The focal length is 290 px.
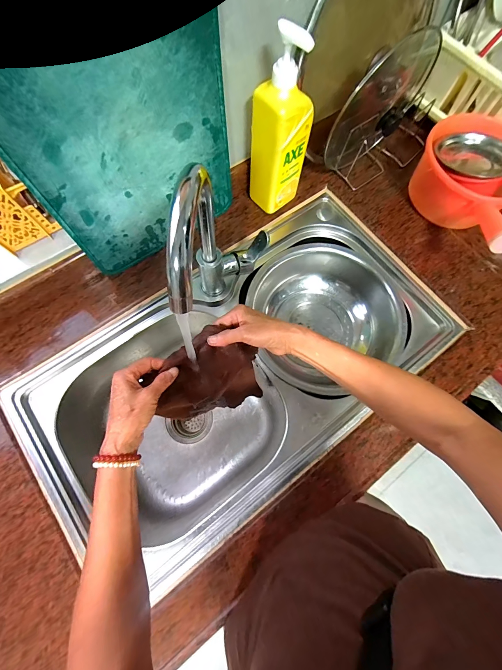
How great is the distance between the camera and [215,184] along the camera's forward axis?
0.547 meters

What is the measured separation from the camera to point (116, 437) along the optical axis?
0.311m

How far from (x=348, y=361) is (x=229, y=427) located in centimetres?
42.7

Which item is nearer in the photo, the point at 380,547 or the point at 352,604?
the point at 352,604

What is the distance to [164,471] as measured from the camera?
657 millimetres

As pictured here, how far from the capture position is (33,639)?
15.54 inches

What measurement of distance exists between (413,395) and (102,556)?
34.8cm

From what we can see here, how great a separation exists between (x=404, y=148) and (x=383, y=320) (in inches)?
18.13

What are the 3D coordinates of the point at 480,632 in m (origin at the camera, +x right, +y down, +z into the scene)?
(0.134, 0.174, 0.168)

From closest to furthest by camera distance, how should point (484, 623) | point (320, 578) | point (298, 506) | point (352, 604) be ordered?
point (484, 623), point (352, 604), point (320, 578), point (298, 506)

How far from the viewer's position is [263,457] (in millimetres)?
615

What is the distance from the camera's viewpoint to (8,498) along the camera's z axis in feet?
1.462

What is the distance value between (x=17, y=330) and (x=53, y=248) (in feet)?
0.559

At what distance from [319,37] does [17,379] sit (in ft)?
2.737

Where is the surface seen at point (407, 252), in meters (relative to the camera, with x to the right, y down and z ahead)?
(0.335, -0.177, 0.615)

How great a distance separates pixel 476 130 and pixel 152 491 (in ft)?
3.424

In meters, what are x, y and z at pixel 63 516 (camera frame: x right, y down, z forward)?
(-0.293, 0.284, 0.449)

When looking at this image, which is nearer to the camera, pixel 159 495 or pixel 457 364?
pixel 457 364

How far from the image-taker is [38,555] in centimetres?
42.3

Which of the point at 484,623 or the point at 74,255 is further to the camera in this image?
the point at 74,255

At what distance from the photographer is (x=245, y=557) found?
43.0 centimetres

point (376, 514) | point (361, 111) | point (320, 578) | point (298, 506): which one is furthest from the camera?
point (361, 111)

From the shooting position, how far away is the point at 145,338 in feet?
2.064
